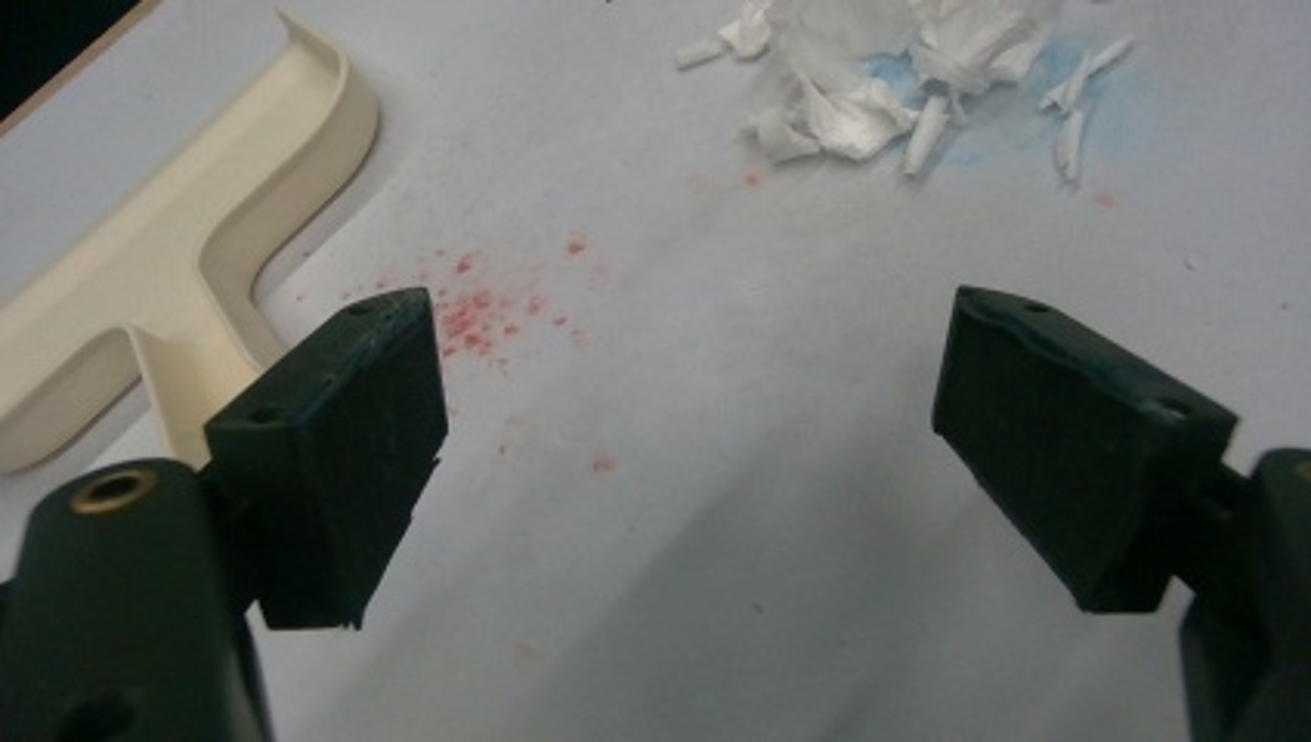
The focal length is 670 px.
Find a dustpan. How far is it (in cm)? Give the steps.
Pixel: (171, 292)
Opposite edges: (20, 468), (375, 97)
Apparent span = √((375 − 20)² + (468 − 97)²) = 513 px
Physical span ≈ 15.1 cm
Distance = focal length × physical span ÷ apparent span = 670 × 15.1 ÷ 513 = 19.7 cm
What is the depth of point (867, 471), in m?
0.12
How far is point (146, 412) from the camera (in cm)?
19.1
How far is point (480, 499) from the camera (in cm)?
14.3
